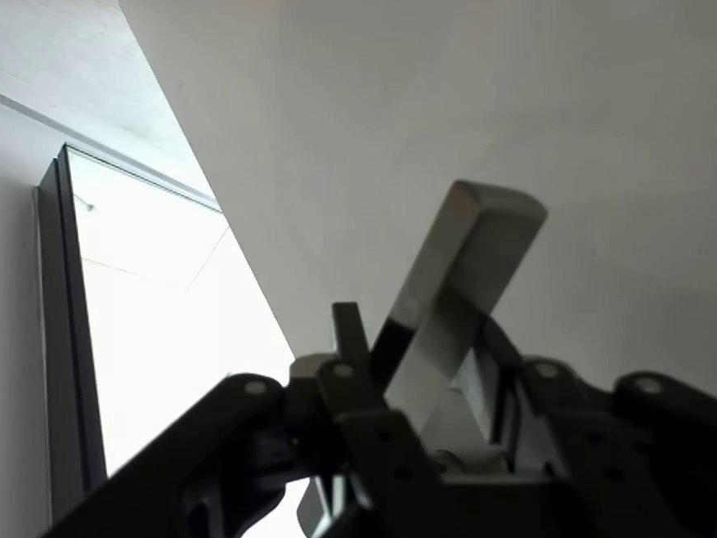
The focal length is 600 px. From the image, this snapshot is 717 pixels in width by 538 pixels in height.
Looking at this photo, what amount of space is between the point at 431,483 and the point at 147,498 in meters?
0.04

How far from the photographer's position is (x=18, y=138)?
2.626 ft

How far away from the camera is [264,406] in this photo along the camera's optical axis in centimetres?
11.2

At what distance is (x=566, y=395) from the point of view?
0.400 ft

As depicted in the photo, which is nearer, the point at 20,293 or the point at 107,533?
the point at 107,533

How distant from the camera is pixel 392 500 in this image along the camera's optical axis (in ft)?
0.27

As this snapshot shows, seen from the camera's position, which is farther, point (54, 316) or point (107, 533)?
point (54, 316)

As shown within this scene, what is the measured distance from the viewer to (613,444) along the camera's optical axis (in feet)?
0.33

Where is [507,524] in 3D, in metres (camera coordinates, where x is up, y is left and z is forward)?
(-0.037, -0.021, 0.089)

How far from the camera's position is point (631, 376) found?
13.0 cm

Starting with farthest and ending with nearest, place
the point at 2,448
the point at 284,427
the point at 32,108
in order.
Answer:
the point at 32,108 → the point at 2,448 → the point at 284,427

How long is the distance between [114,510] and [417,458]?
1.81 inches

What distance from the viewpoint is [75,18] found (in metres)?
0.89

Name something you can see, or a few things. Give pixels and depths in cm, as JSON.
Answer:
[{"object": "silver lever handle", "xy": [476, 243], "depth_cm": 14.1}]

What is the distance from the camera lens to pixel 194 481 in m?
0.09

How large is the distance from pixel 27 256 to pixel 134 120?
507 millimetres

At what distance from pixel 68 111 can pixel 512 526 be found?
1.07m

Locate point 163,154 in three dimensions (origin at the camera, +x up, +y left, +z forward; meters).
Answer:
(0.222, 0.376, 1.130)
